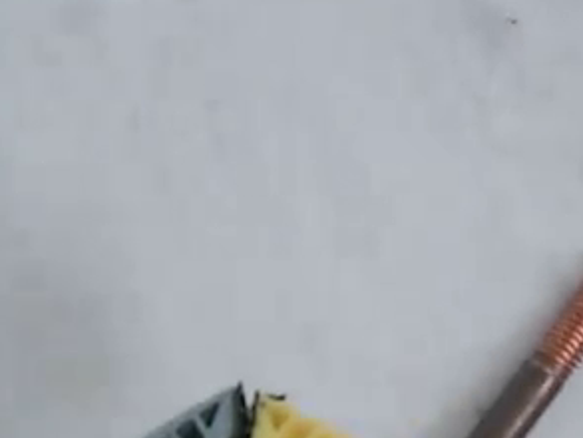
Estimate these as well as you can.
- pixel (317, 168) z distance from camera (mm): 218
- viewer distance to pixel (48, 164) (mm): 230
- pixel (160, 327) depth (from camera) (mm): 217
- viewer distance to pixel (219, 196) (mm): 221
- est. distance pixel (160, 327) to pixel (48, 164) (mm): 52
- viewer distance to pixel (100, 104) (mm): 231
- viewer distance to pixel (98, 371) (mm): 217
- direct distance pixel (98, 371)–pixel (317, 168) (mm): 72
